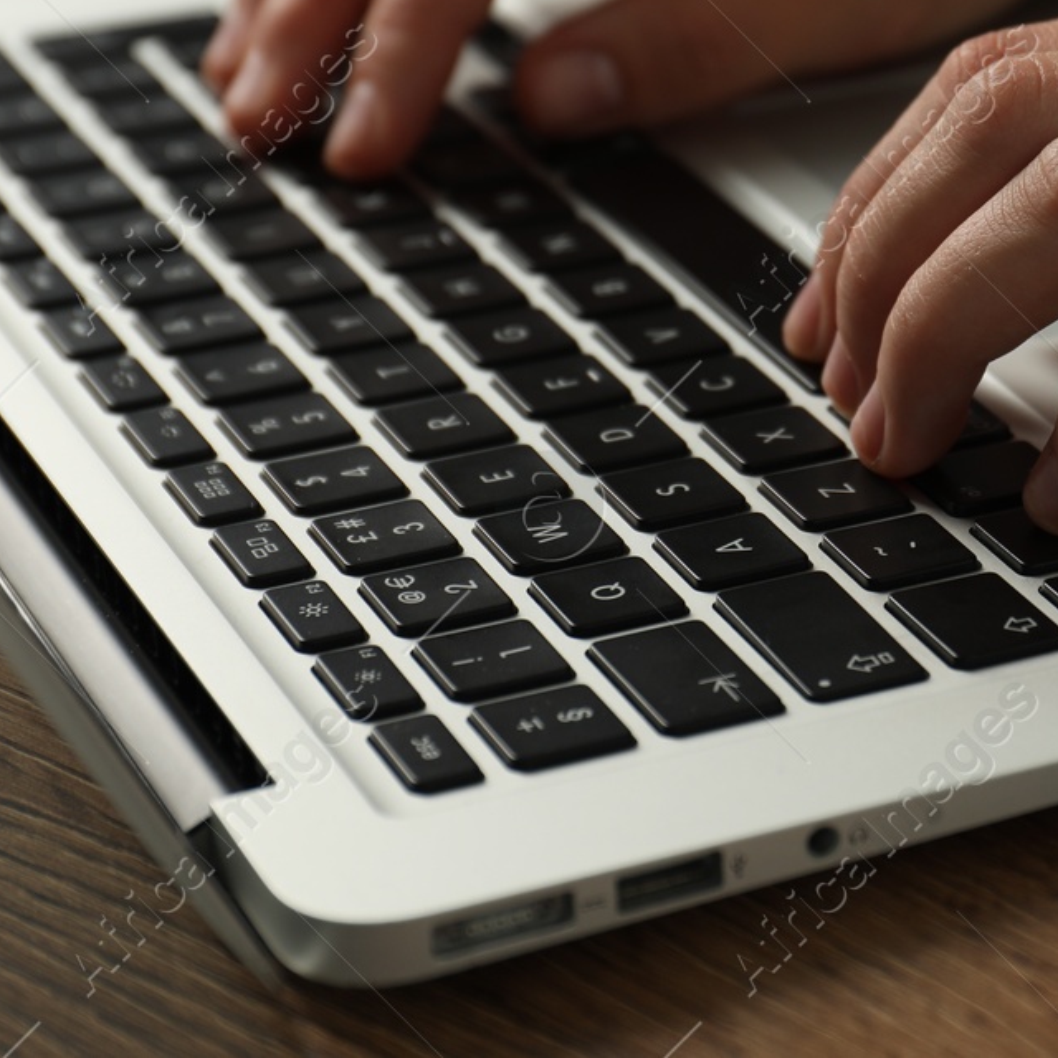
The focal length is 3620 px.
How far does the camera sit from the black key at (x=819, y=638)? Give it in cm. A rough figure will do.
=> The camera is 44 centimetres from the black key at (x=819, y=638).
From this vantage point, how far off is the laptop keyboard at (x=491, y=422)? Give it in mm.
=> 494 millimetres, roughly.
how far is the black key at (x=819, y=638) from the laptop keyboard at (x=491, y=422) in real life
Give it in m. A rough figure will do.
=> About 0.07 metres apart.
